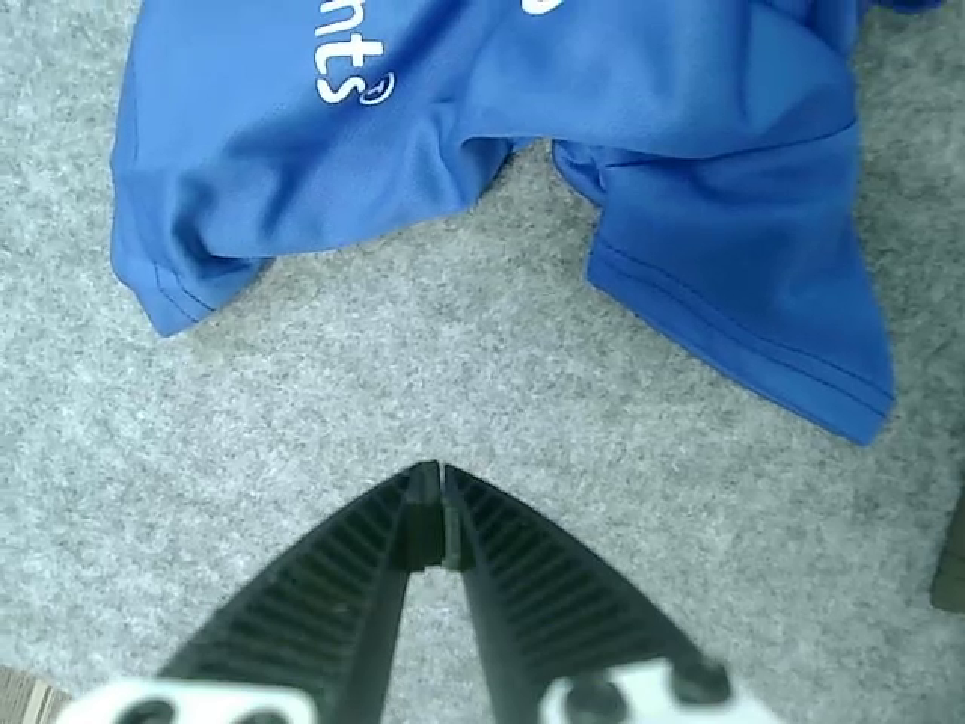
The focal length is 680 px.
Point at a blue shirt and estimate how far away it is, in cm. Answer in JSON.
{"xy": [498, 106], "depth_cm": 16.6}
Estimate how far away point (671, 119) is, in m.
0.15
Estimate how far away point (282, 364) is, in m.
0.23
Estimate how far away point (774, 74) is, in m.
0.15
